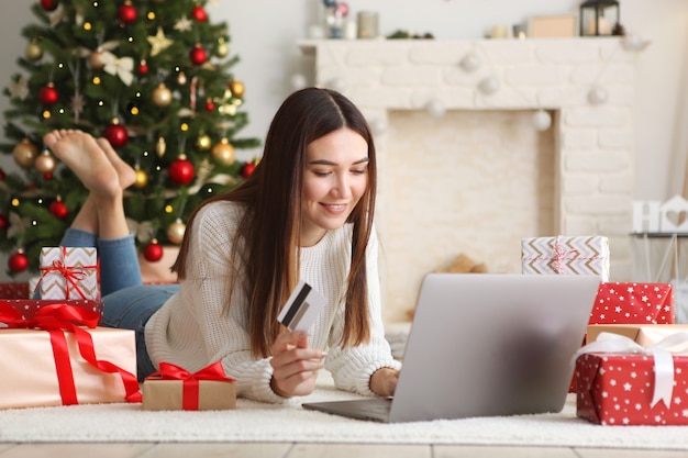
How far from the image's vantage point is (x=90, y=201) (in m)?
3.07

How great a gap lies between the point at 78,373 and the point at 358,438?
0.69 metres

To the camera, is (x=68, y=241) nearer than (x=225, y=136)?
Yes

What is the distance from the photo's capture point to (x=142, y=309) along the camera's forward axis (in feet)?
8.29

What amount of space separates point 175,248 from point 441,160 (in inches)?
62.0

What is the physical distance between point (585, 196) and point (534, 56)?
71cm

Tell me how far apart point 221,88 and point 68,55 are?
2.12 feet

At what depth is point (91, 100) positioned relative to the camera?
4320mm

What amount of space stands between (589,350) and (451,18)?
3.63m

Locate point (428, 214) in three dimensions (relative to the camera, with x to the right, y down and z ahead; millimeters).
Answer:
(426, -72, 5184)

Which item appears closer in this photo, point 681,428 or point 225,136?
point 681,428

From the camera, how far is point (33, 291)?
2.60m

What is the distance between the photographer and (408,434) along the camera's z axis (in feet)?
4.81

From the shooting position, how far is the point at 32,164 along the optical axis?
429 centimetres

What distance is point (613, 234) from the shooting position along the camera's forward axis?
491 centimetres

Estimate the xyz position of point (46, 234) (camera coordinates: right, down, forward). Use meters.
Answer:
(-1.20, 0.02, 4.12)

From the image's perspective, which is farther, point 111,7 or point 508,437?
point 111,7

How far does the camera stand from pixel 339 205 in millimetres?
1871

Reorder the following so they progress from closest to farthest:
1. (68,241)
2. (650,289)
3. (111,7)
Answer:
1. (650,289)
2. (68,241)
3. (111,7)

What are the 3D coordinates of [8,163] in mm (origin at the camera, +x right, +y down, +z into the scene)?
(-1704, -335, 5188)

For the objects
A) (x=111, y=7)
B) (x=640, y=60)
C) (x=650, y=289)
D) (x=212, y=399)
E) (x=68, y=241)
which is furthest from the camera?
(x=640, y=60)

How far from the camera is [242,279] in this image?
191cm

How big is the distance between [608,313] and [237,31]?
3377 mm
